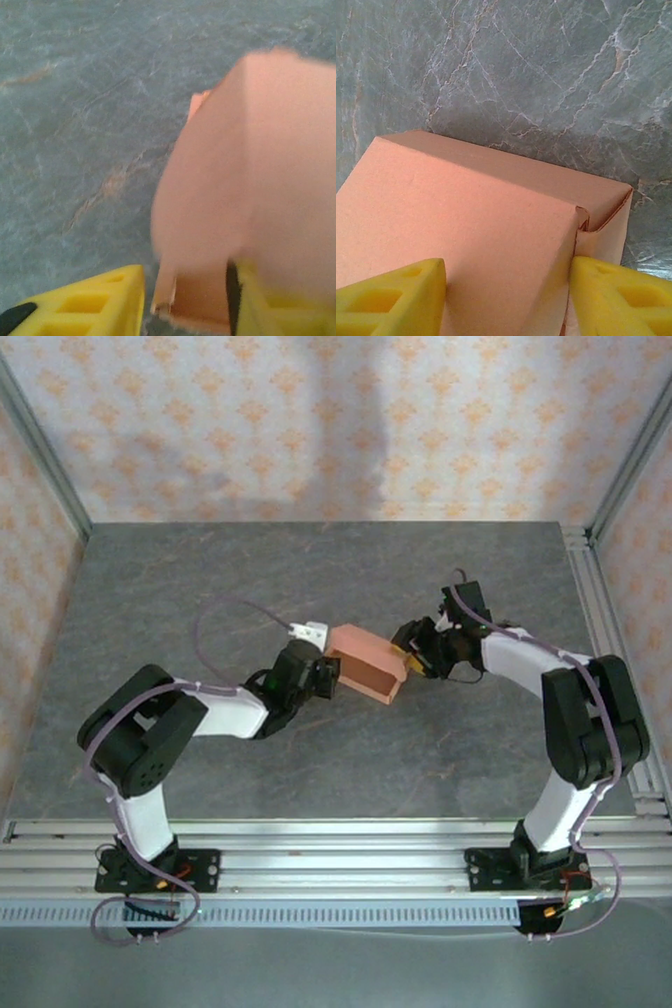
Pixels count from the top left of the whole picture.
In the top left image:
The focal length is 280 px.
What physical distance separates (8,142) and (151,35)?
0.140 m

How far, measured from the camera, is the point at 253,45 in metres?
0.237

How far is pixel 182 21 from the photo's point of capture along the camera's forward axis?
0.243 m

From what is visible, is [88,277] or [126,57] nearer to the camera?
[88,277]

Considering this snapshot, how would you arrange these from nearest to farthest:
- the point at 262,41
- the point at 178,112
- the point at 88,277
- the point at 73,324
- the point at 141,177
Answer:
1. the point at 73,324
2. the point at 88,277
3. the point at 141,177
4. the point at 178,112
5. the point at 262,41

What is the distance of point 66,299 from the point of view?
0.230ft

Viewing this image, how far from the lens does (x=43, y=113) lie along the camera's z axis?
17.6cm

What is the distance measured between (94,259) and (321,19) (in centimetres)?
30.9

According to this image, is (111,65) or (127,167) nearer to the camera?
(127,167)

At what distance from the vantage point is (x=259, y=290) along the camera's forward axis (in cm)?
6.7

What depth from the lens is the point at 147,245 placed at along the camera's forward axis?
0.141 meters

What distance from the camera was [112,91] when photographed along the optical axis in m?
0.192

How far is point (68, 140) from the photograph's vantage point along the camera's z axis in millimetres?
168

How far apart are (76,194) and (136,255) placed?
0.151 feet

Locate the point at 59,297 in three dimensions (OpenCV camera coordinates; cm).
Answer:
(-2.7, 3.3, 7.1)

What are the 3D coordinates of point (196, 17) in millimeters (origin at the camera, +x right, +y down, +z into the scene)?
(26, -138, 249)

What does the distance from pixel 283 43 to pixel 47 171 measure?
0.224m

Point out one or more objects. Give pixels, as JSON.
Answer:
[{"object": "blurred box", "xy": [297, 161]}]
